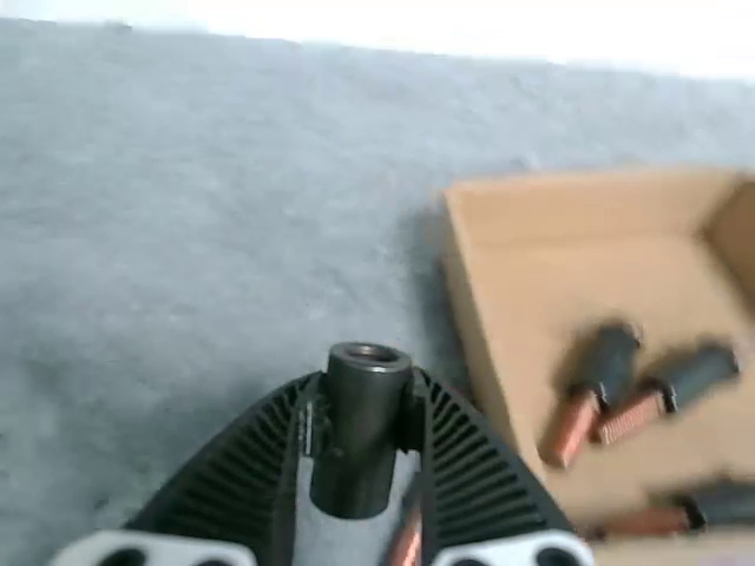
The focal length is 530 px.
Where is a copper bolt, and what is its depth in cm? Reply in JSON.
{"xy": [645, 409], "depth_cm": 19.9}
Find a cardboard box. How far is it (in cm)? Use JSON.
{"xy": [555, 254], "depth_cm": 26.4}
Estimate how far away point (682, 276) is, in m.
0.257
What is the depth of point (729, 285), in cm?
25.5
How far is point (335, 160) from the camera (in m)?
0.310
